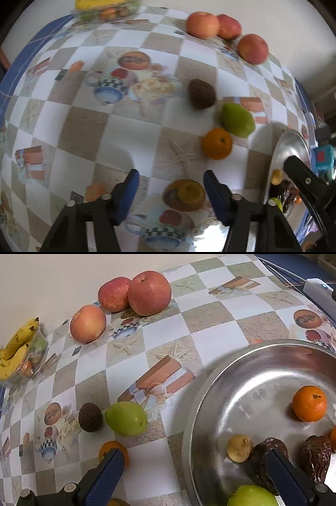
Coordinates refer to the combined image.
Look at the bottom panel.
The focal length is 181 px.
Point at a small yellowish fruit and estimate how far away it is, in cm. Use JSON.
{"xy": [239, 447], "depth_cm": 15.9}
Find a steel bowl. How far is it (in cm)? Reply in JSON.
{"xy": [253, 362], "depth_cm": 19.0}
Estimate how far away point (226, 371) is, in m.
0.183
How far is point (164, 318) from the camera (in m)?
0.270
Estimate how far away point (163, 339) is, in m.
0.245
